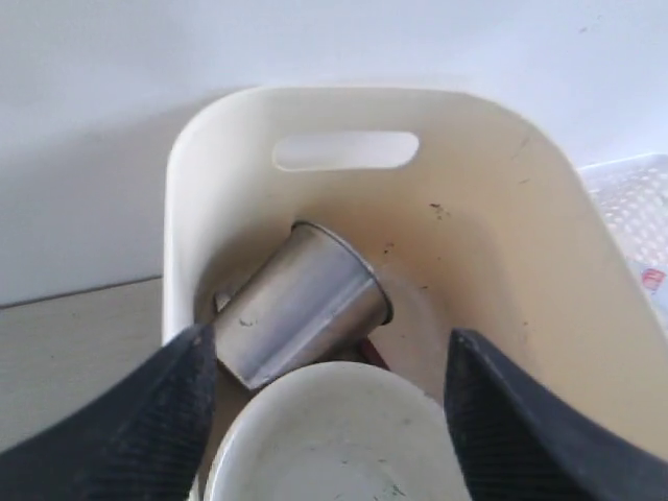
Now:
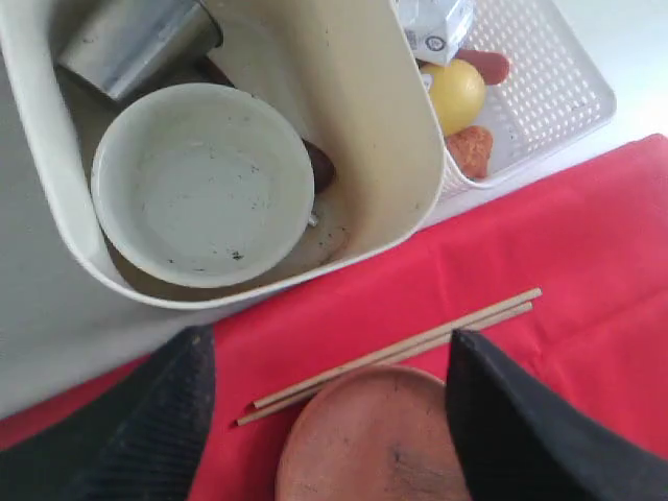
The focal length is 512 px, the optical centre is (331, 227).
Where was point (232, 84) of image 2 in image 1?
[383, 361]
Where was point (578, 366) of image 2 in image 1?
out of view
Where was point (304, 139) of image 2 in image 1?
hidden
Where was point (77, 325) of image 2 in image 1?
out of view
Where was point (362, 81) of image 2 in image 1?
[587, 401]
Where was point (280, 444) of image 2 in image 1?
out of view
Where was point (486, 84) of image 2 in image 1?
out of view
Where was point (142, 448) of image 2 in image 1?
on the gripper
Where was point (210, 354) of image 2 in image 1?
on the gripper
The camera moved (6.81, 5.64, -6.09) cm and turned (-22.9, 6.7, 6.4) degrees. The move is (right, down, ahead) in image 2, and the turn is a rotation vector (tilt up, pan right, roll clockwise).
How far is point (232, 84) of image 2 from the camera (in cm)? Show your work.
In image 1: (383, 361)
Lens distortion: small
Corrected for the turn = (383, 361) rotated by (22.9, -6.7, -6.4) degrees = (325, 150)
Parallax in x = 325 - 232 = 93 px
Pixels from centre = 325 - 331 = -6 px
Depth = (focal length × move right - pixels from centre × move ahead) / parallax = (512 × 6.81 - (-6) × (-6.09)) / 93 = (3486.72 - 36.54) / 93 = 3450.18 / 93 = 37.1 cm
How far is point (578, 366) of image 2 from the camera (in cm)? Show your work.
In image 1: out of view, so can't triangulate
Estimated depth ≈ 40.5 cm
